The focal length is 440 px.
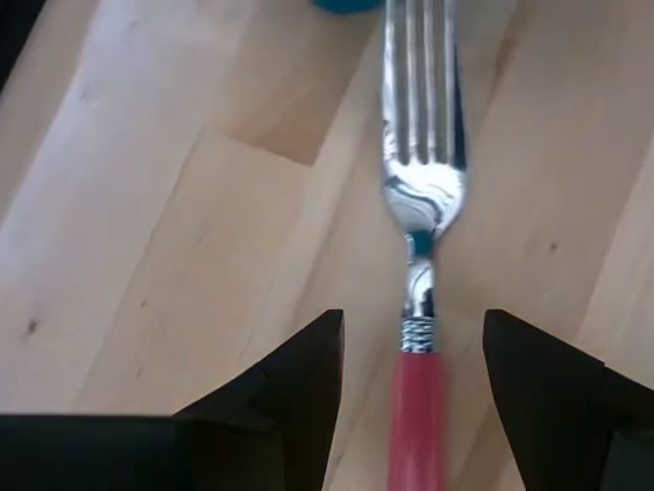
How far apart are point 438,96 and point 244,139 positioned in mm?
69

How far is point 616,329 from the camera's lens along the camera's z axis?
0.370ft

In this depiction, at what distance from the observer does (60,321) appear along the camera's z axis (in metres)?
0.171

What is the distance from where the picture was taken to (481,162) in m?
0.132

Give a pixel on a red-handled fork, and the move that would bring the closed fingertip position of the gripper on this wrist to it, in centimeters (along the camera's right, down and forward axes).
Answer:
[418, 233], offset (0.6, -2.4, 2.2)

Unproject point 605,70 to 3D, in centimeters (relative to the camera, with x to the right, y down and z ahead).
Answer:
(8.4, -5.3, 12.5)

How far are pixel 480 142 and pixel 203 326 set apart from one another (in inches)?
4.26

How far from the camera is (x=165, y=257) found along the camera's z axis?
0.161 m

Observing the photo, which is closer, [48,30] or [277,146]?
[277,146]

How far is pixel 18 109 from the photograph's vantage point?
0.643ft

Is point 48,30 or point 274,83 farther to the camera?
point 48,30

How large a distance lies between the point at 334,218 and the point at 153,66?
0.323 feet

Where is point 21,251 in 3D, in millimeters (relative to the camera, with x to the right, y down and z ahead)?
(-117, 2, 182)

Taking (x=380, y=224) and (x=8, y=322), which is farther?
(x=8, y=322)

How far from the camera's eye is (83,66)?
0.621ft

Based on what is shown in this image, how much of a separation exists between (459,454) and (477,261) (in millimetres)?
56

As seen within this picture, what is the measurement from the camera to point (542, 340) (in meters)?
0.082

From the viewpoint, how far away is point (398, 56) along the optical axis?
0.139 m
